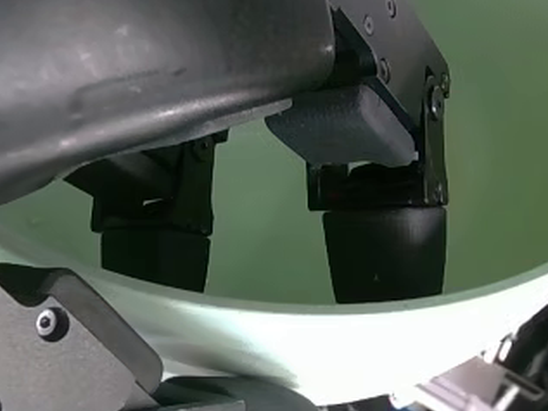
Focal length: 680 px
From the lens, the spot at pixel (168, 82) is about 7.2 centimetres away.
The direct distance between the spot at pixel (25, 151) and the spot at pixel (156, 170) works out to 7.2 centimetres.
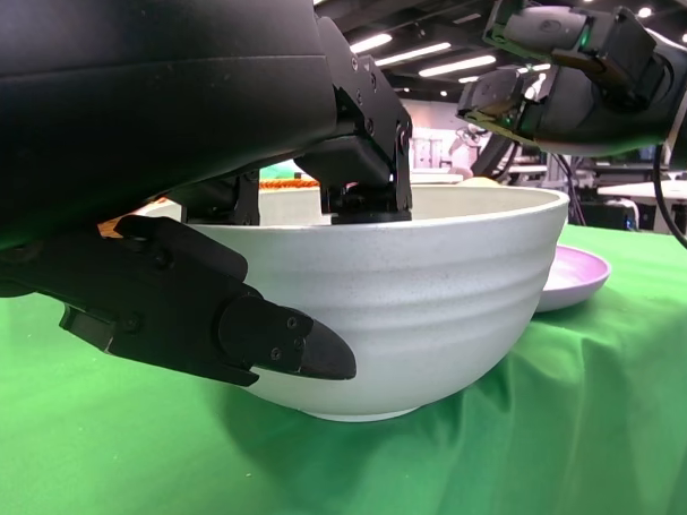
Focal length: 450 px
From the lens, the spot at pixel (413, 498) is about 16.0 centimetres away.
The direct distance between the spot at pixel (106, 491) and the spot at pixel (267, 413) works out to 7.1 centimetres.
